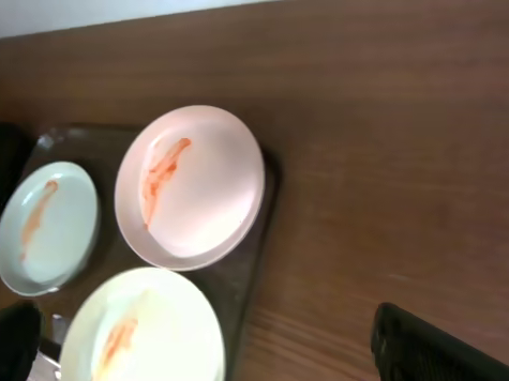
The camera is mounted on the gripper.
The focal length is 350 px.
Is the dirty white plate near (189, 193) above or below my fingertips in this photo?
In the photo, the dirty white plate near (189, 193) is above the fingertips.

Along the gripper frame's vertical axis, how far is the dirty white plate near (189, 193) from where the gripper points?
For the arm to point straight at the dirty white plate near (189, 193), its up/down shift in the gripper's own frame is 9.7 cm down.

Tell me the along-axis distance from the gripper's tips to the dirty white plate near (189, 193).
The forward offset of the dirty white plate near (189, 193) from the gripper's fingertips along the gripper's axis is 29.3 cm.

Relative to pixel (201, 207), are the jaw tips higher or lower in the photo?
In the photo, the jaw tips appear lower than pixel (201, 207).

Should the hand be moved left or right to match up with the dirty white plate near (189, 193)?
From the hand's current position, the dirty white plate near (189, 193) is to the left.

